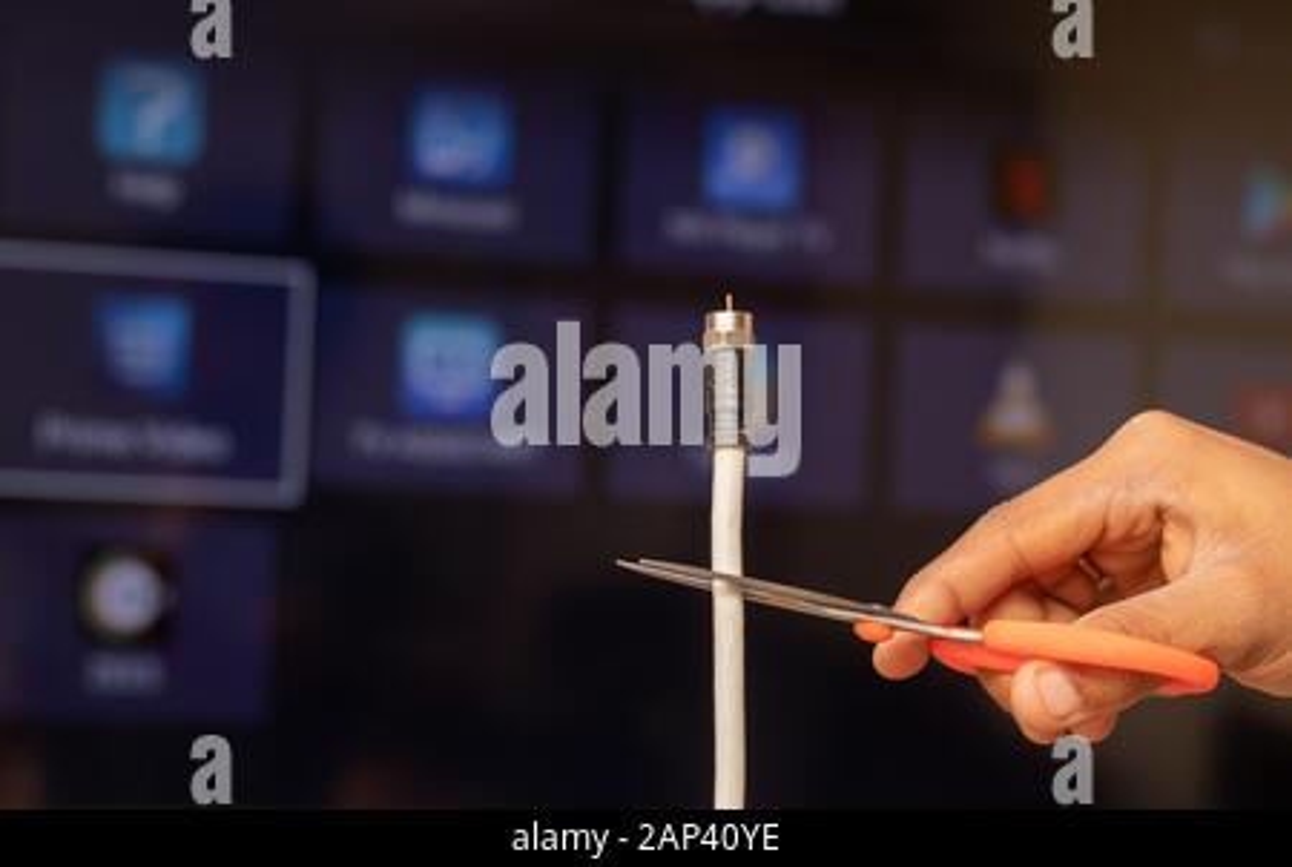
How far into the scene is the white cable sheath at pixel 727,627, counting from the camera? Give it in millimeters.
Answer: around 756 millimeters
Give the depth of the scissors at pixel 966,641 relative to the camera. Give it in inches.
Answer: around 31.9 inches
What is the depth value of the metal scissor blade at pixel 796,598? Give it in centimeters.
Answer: around 79.9 centimeters
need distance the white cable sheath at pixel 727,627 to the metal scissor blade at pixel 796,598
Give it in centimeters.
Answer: around 4.7 centimeters
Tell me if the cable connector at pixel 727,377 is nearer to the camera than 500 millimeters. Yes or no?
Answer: no
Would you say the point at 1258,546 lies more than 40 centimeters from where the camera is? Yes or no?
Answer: yes
